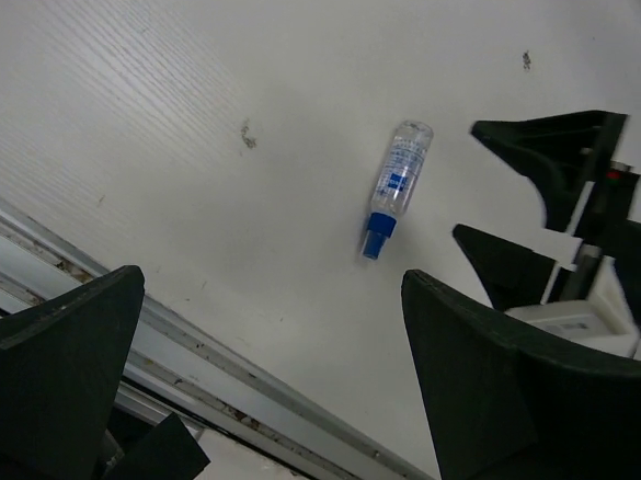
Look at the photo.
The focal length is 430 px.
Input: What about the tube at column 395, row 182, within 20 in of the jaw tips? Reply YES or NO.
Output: YES
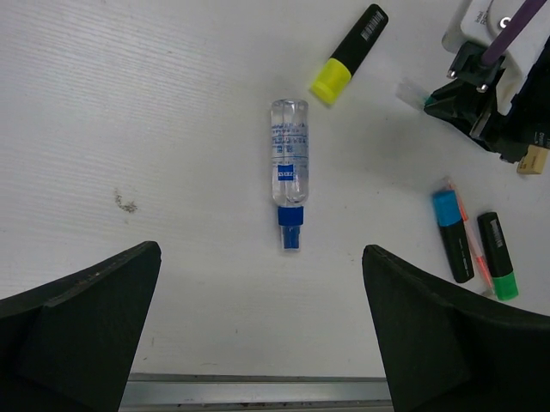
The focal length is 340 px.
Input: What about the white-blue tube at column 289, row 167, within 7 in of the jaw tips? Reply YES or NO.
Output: YES
